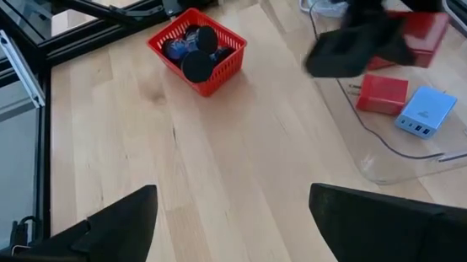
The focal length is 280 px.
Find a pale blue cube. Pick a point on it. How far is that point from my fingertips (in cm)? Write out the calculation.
Where the fingertips would meet: pixel (238, 198), depth ≈ 10.9 cm
Pale blue cube: pixel (426, 109), depth ≈ 35.3 cm
Ahead = object depth − fingertip depth = 35.3 − 10.9 = 24.4 cm
Right of the fingertips ≈ 26.9 cm
Down from the fingertips ≈ -7.2 cm
Straight-line distance = √(ahead² + right² + down²) = √(24.4² + 26.9² + (-7.2)²) = 37.0 cm
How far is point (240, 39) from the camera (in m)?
0.438
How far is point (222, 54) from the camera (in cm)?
45.9
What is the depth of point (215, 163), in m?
0.416
